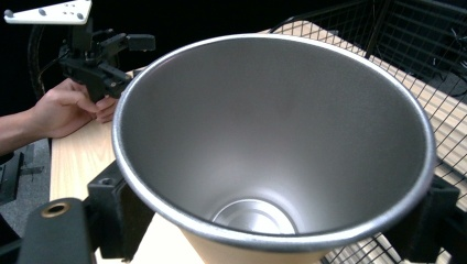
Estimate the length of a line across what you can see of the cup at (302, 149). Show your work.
Physical size ≈ 6.9 cm
Endpoints: (115, 149), (435, 149)
Size in the image = 435 - 115 = 320 px
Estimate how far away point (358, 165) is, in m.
0.079
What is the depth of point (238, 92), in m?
0.099
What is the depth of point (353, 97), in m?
0.078
